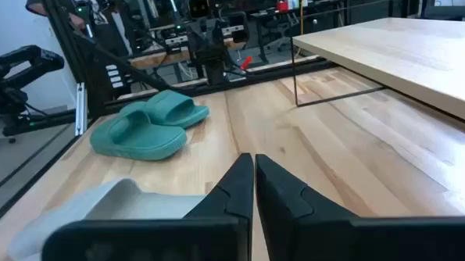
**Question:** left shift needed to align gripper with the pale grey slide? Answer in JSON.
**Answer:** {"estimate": true}

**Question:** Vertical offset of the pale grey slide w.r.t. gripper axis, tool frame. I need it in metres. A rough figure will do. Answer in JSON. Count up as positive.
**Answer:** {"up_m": -0.15}

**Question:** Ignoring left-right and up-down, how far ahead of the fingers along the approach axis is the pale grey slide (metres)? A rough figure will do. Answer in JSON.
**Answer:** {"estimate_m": 0.16}

